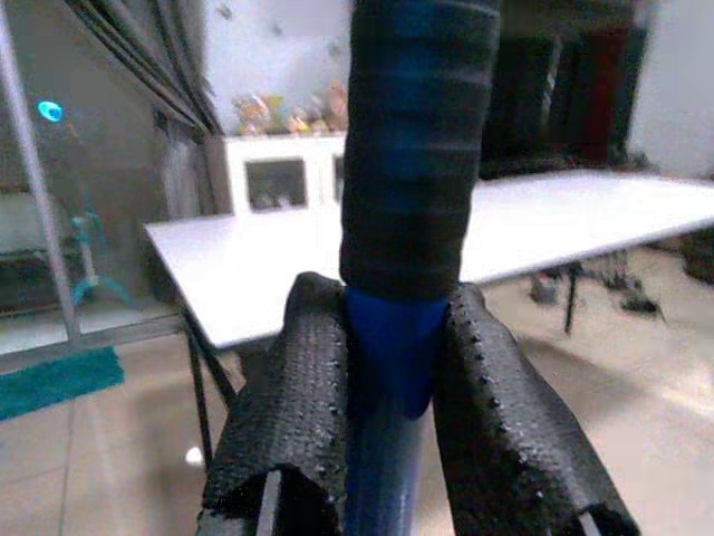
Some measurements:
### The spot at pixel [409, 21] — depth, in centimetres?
Roughly 6.0 cm.

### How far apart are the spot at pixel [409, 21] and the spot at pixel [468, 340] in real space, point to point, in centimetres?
About 5.0 cm.

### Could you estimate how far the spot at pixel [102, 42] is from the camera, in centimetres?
It's roughly 145.1 cm from the lens.

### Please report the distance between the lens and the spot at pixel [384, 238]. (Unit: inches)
Close to 2.8 in.

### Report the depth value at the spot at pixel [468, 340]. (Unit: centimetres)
The spot at pixel [468, 340] sits about 7.7 cm away.

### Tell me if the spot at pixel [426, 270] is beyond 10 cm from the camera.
No.

